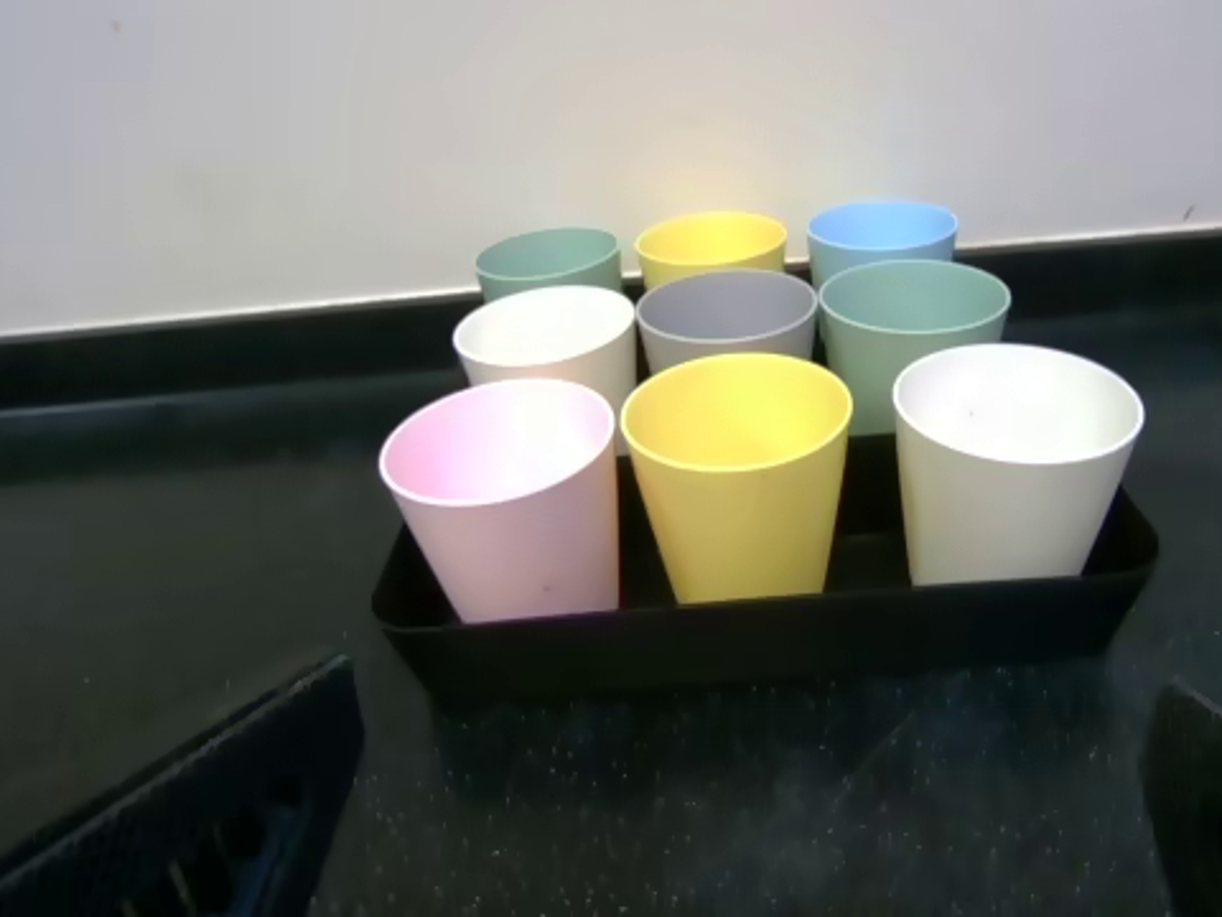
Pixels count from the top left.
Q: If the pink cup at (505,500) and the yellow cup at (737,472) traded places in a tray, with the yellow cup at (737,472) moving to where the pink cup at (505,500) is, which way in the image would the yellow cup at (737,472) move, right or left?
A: left
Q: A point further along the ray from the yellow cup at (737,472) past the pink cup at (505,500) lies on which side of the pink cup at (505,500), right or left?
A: left
